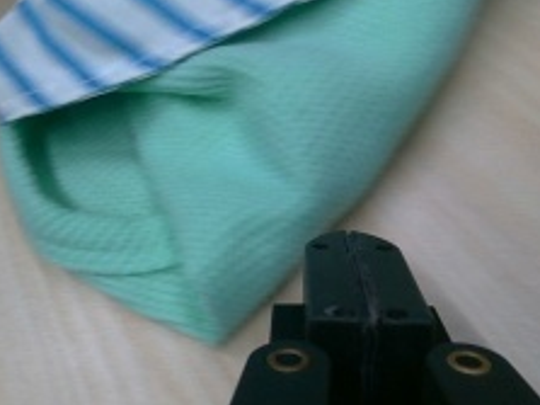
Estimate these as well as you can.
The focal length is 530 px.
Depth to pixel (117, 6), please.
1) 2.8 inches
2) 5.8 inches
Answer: 2
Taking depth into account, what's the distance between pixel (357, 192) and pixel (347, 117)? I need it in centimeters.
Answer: 1.8 centimeters
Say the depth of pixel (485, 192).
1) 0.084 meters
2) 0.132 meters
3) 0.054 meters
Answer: 2
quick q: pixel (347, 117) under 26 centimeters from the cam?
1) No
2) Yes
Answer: 2
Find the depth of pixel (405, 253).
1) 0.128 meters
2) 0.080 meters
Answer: 1
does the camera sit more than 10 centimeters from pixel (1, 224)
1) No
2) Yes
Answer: 2
